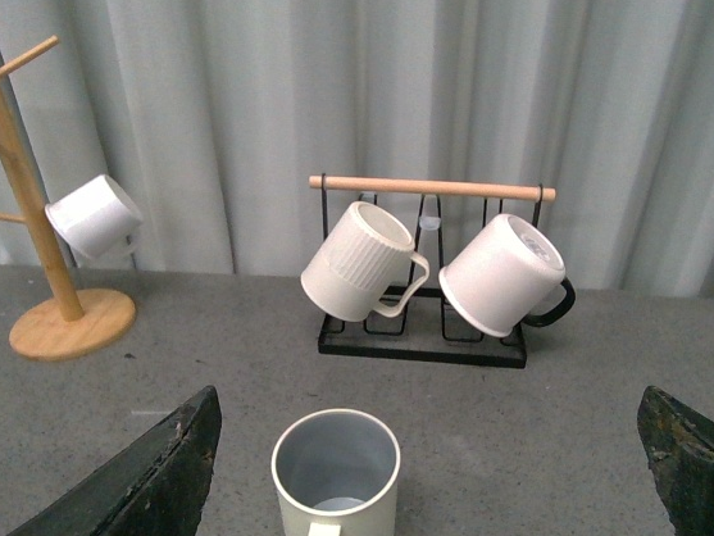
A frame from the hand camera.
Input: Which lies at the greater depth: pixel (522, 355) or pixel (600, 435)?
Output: pixel (522, 355)
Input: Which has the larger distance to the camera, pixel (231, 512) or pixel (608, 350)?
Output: pixel (608, 350)
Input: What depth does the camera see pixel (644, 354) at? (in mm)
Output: 551 mm
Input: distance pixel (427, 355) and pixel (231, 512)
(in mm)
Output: 248 mm
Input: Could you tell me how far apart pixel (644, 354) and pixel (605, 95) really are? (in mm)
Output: 301 mm
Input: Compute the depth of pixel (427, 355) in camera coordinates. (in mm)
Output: 541 mm
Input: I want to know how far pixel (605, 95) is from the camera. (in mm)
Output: 587 mm
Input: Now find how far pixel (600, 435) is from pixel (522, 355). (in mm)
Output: 118 mm
